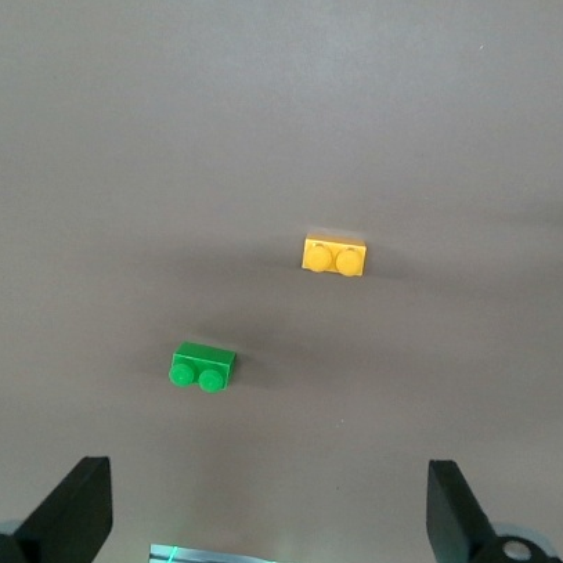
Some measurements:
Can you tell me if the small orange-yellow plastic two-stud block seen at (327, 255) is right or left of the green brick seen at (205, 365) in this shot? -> right
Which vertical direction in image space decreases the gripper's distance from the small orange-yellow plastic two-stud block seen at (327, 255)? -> up
